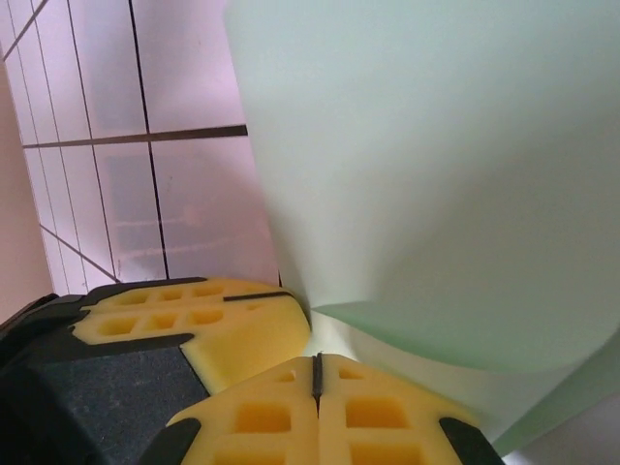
What's the range from the camera to the point at x=527, y=367? (in m) Just the number.
Answer:
0.077
How far do you reckon the point at x=358, y=113 is from the point at x=284, y=241? (in m) Just the number.
Answer:
0.050
the camera and the point at x=275, y=163 more than 0.08 m apart? (yes/no)
Answer:
yes
distance camera the point at x=358, y=113
(in m) Just the number.
Answer:
0.094
Give me the depth of the point at x=289, y=113. (in m) Just the number.
Answer:
0.113
